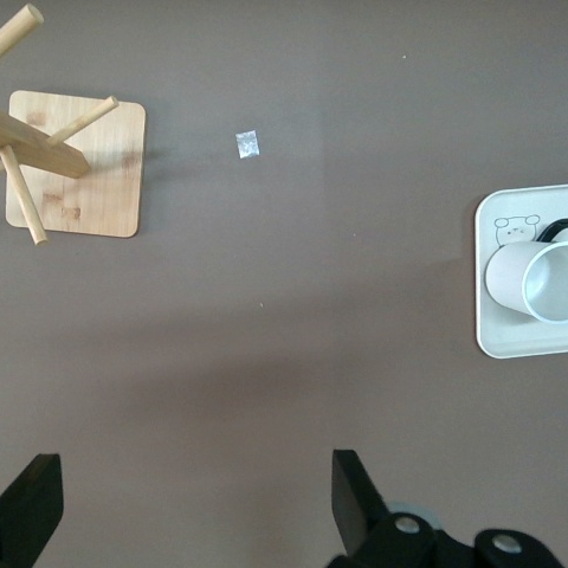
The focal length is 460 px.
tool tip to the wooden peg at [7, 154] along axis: 7.3 in
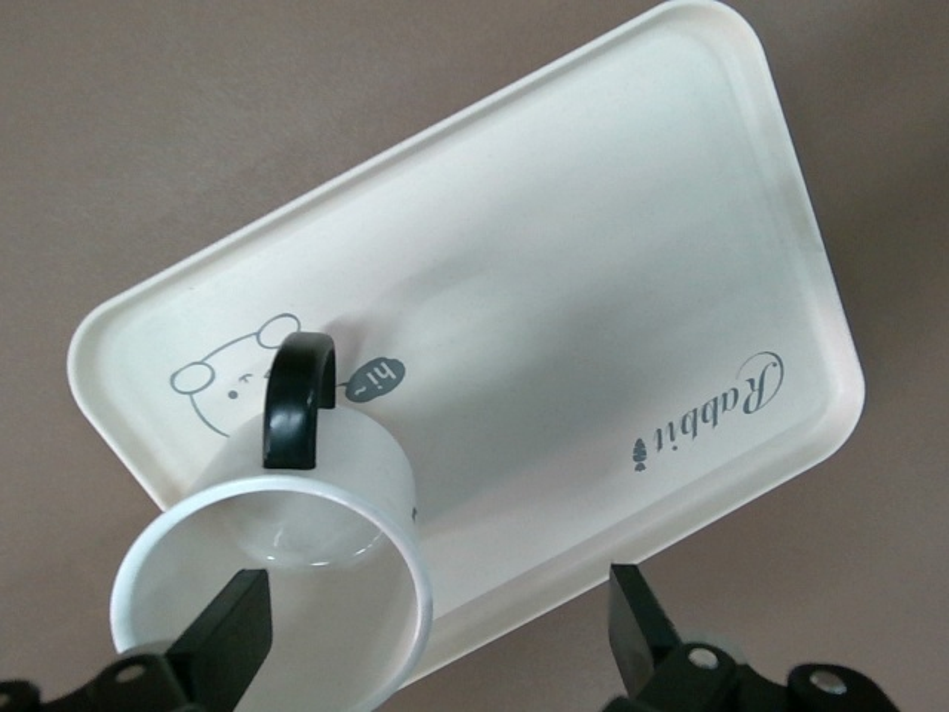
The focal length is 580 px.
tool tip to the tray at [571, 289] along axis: 3.7 in
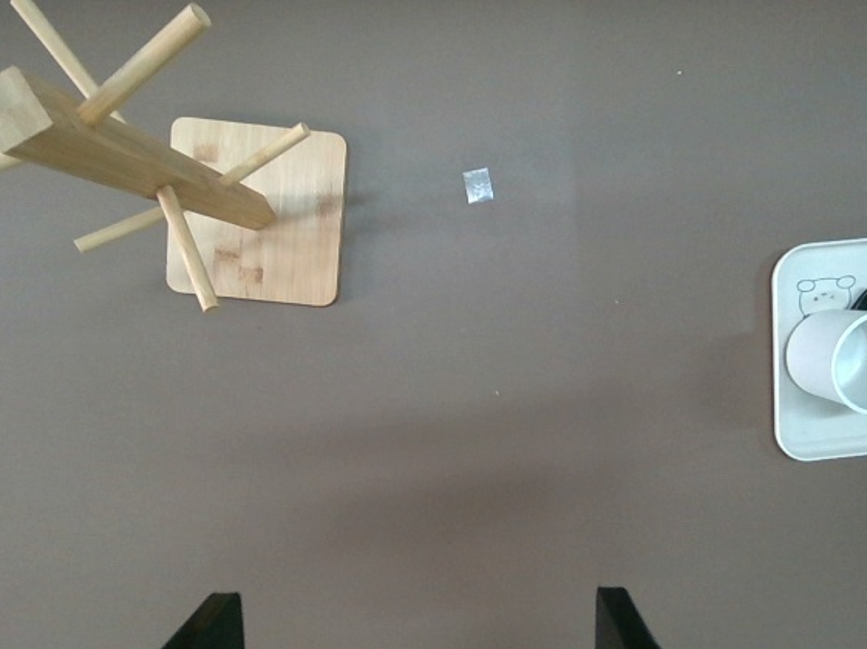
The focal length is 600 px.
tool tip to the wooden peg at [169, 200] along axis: 7.6 in
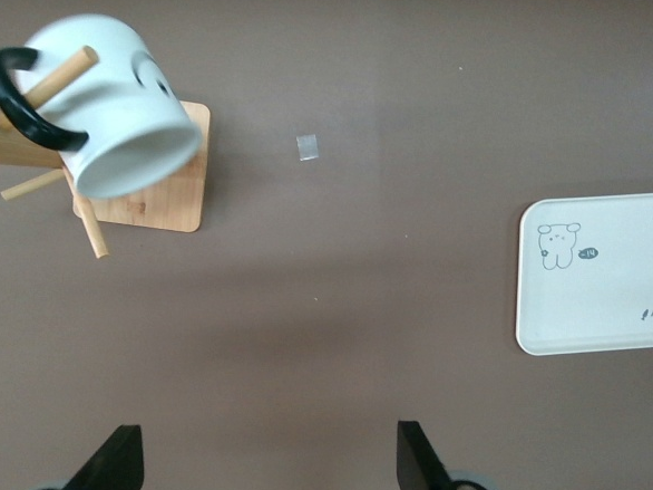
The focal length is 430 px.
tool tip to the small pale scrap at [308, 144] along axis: 15.8 in
